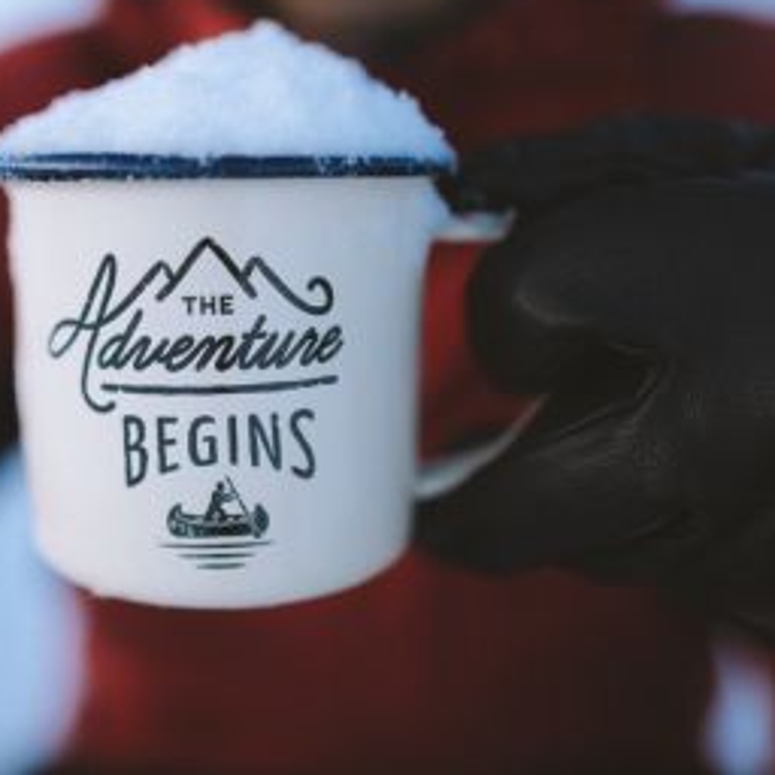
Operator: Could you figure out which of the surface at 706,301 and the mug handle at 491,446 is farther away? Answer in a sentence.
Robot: Measured from the camera, the farther of the surface at 706,301 and the mug handle at 491,446 is the mug handle at 491,446.
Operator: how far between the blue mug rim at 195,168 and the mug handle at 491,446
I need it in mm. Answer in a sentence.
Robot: distance from the blue mug rim at 195,168 to the mug handle at 491,446 is roughly 99mm
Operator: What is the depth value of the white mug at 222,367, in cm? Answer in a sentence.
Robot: Relative to the camera, the white mug at 222,367 sits at a depth of 18.0cm.
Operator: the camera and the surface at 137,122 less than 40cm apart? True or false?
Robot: True
